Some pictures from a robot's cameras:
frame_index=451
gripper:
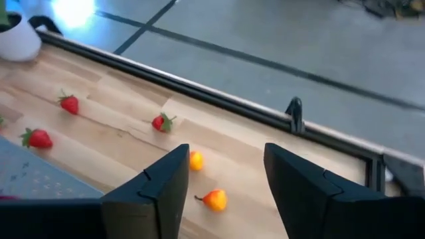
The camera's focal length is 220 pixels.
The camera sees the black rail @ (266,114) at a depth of 426mm.
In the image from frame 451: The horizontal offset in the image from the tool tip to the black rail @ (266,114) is 97mm to the right.
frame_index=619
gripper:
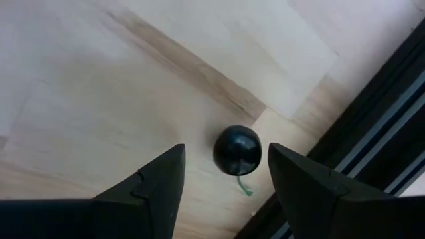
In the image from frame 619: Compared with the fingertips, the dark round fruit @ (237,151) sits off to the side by 2mm to the right.
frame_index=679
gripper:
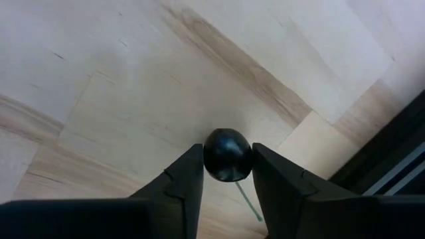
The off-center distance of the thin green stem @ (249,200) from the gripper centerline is 14mm to the right.
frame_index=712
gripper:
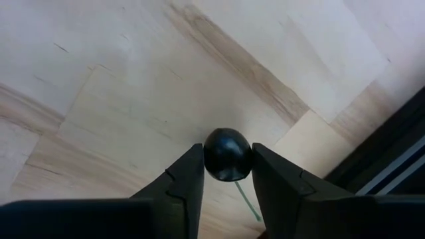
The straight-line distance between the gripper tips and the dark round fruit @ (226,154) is 10mm.
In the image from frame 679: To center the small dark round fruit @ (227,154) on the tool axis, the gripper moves 3mm to the left and 5mm up.
